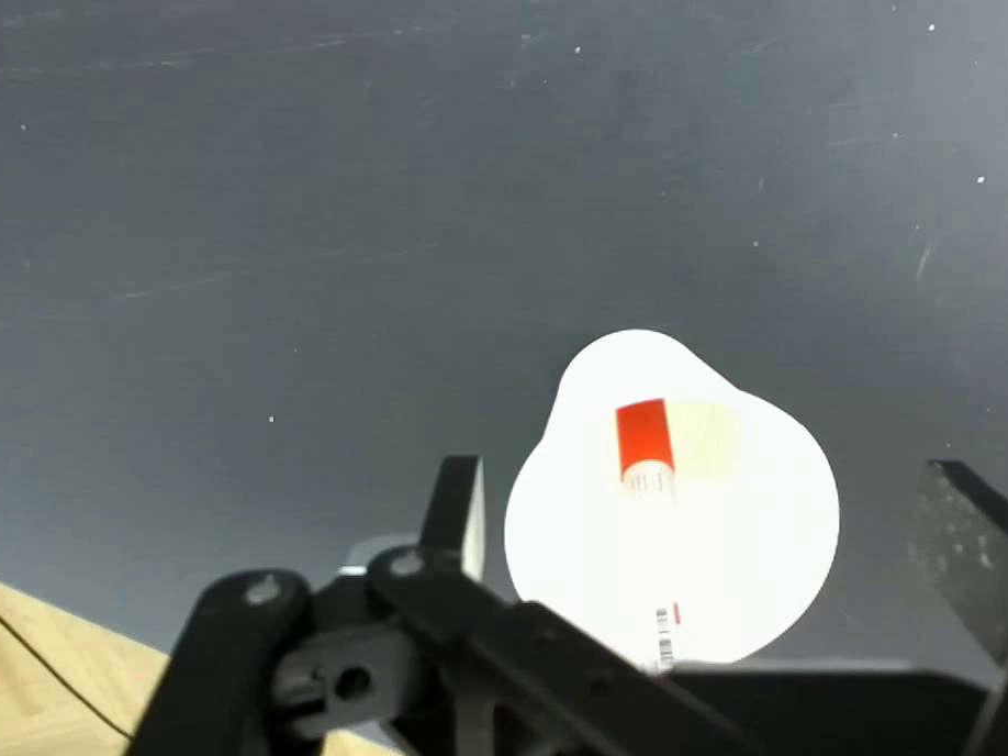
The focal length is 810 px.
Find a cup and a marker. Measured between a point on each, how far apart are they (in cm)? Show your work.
Cup: pixel (758, 540), depth ≈ 24.9 cm
Marker: pixel (646, 433), depth ≈ 27.1 cm
Offset across the image ≈ 4.5 cm
Depth offset = 27.1 − 24.9 = 2.2 cm
Straight-line distance = √(offset across the image² + depth offset²) = √(4.5² + 2.2²) = 5.0 cm
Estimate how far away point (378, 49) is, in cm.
27.7
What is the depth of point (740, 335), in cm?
31.2
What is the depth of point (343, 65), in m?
0.279
